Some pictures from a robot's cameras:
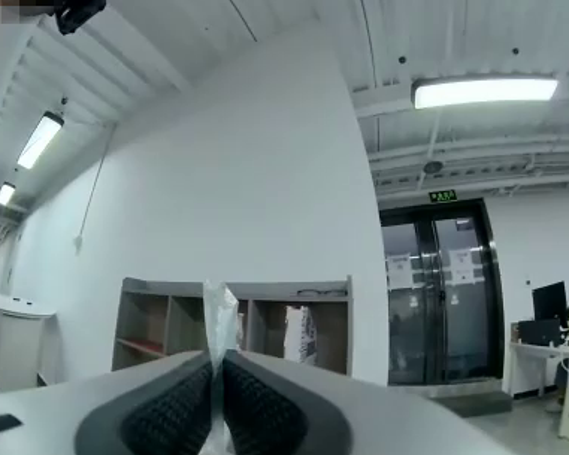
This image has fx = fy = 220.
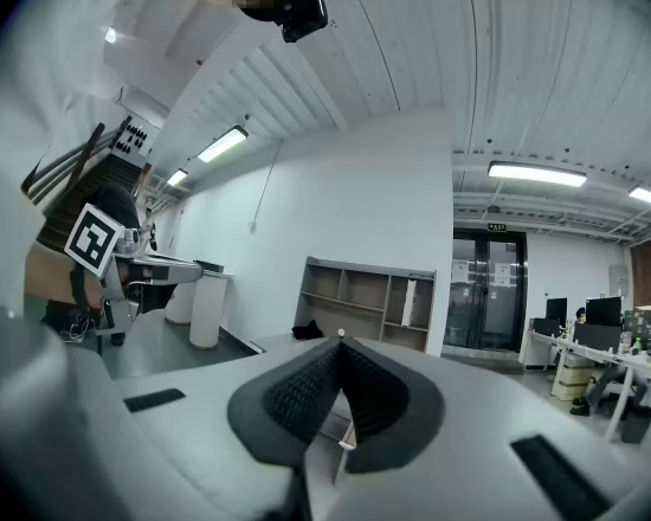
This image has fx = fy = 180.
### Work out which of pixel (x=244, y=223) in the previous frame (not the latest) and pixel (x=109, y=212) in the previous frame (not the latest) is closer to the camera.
pixel (x=244, y=223) in the previous frame (not the latest)

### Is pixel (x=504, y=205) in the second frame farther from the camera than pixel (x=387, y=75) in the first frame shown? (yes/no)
yes

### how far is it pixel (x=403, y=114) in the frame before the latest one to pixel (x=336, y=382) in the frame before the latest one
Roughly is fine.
roughly 8 ft

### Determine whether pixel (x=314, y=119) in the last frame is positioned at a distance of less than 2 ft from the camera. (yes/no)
no

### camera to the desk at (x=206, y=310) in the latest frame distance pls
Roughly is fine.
roughly 5 ft

